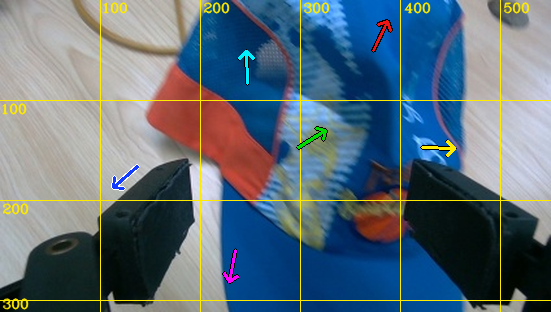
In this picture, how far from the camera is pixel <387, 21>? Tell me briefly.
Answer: From where the picture was taken, pixel <387, 21> is about 11.6 centimetres away.
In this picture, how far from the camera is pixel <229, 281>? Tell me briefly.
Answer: The camera is separated from pixel <229, 281> by 15.7 centimetres.
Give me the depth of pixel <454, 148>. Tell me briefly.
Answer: The distance from the camera to pixel <454, 148> is 15.4 centimetres.
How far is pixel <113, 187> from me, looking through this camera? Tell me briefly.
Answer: Pixel <113, 187> appears at a camera distance of 17.1 centimetres.
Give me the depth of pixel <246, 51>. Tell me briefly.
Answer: Pixel <246, 51> lies at roughly 14.4 centimetres from the camera.
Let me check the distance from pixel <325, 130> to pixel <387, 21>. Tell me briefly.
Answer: Pixel <325, 130> and pixel <387, 21> are 5.2 centimetres apart.
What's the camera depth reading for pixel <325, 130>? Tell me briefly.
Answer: Pixel <325, 130> appears at a camera distance of 13.1 centimetres.
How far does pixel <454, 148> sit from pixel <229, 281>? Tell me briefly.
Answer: Pixel <229, 281> and pixel <454, 148> are 14.4 centimetres apart.
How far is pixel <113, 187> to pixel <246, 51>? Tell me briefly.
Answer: Pixel <246, 51> lies at a distance from pixel <113, 187> of about 11.4 centimetres.
